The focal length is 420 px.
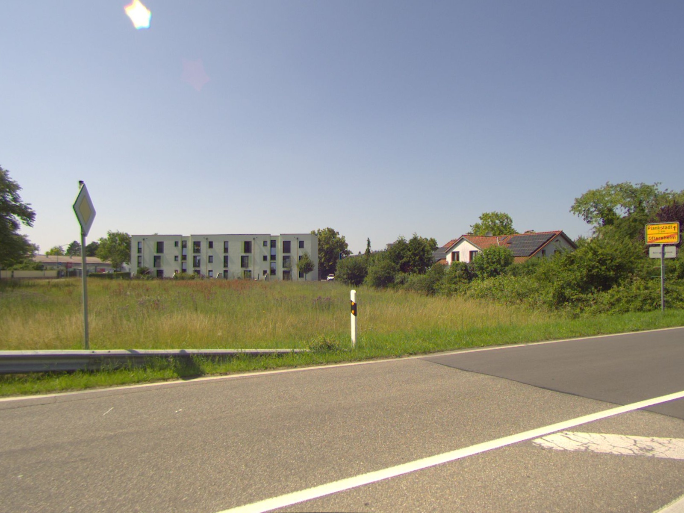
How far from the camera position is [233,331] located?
1384 cm

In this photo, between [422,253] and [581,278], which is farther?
[422,253]

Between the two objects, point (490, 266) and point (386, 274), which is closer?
point (490, 266)

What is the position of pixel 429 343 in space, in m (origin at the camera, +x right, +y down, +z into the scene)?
(1.75, 1.67, 8.53)

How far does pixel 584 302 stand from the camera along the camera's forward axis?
69.4ft

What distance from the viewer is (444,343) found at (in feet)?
28.6

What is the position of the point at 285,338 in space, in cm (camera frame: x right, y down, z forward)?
(-184, 253, 1344)

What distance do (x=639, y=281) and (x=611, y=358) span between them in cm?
1498

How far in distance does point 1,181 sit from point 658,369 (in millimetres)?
58891

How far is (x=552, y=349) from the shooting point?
27.0 ft

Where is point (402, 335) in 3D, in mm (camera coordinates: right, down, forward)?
(1326, 1708, 9459)

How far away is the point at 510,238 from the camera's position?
52.8m

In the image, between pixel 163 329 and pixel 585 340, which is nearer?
pixel 585 340

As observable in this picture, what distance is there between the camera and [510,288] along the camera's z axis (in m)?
26.6

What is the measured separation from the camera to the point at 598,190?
3589 centimetres

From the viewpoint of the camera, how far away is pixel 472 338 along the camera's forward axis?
30.2ft

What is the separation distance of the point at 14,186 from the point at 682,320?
60508 millimetres

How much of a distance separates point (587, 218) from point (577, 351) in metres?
29.5

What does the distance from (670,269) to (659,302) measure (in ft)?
15.5

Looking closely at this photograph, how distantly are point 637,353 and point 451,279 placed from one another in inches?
1306

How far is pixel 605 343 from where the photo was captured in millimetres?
8778

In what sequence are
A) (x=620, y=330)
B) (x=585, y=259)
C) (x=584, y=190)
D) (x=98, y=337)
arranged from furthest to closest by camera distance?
(x=584, y=190), (x=585, y=259), (x=98, y=337), (x=620, y=330)

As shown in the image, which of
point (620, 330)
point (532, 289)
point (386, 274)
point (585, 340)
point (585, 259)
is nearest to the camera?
point (585, 340)
